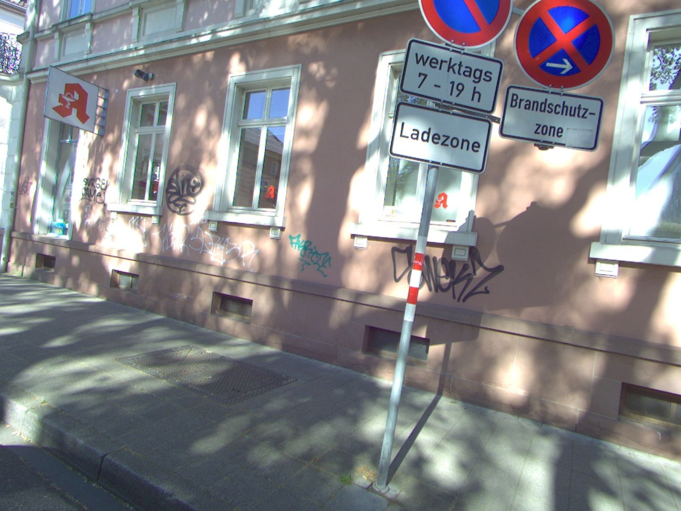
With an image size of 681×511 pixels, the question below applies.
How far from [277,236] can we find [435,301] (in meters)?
2.28

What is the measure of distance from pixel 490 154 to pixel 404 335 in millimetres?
2672

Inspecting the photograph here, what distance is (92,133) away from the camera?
306 inches

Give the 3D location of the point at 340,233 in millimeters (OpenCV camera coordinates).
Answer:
(5, -262, 5148)

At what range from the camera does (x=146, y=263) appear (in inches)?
271

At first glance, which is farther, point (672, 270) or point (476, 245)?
point (476, 245)

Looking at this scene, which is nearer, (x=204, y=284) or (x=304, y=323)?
(x=304, y=323)

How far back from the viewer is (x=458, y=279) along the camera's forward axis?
443 centimetres

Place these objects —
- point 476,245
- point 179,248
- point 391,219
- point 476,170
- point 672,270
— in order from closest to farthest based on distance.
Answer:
1. point 476,170
2. point 672,270
3. point 476,245
4. point 391,219
5. point 179,248

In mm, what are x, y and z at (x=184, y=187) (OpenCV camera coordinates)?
(-2432, -1013, 6570)

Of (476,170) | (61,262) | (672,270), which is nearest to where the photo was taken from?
(476,170)

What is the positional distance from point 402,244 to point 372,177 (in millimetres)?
873

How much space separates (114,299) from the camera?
23.7 feet

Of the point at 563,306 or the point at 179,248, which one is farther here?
the point at 179,248

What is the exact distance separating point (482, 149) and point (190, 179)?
519 cm

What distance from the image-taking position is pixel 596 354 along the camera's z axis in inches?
145

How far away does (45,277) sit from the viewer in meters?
8.47

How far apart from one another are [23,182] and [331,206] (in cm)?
811

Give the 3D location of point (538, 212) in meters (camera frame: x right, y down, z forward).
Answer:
(1.91, -0.40, 4.07)

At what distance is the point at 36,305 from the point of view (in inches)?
256

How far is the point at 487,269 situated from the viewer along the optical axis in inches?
169

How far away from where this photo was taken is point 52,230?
9.14 m

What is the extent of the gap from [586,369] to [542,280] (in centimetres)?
85
